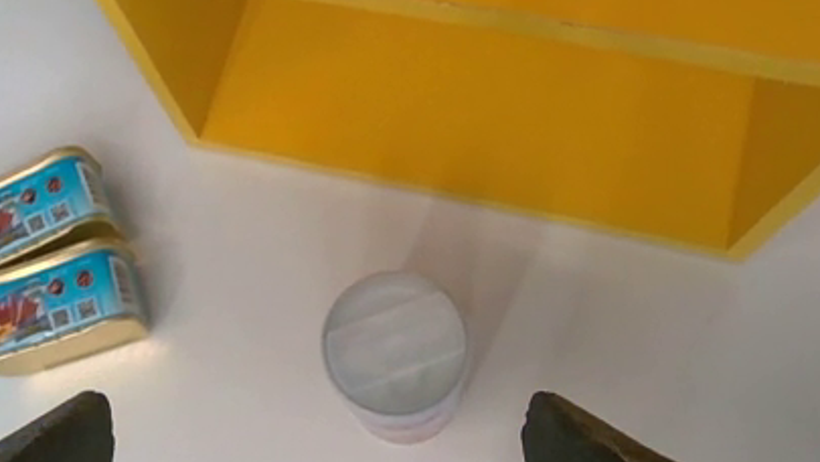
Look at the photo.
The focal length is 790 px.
gripper close to the white-lidded tube: should it move right or left to back off?
Answer: Left
Considering only straight-line distance, is the tin seen at (47, 205) more than 90 cm from the gripper's fingertips? (yes/no)
Answer: No
For the tin seen at (47, 205) to reach the white-lidded tube, which vertical direction in the image does it need to move?
Answer: Down
